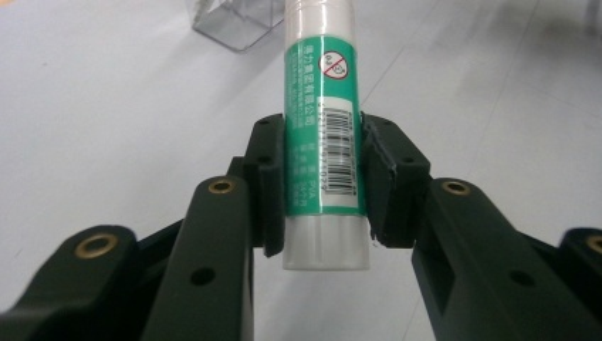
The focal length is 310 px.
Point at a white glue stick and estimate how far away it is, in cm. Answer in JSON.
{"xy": [327, 223], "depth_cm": 8.5}
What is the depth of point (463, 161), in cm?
22.3
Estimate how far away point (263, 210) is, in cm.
8.2
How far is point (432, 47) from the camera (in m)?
0.288
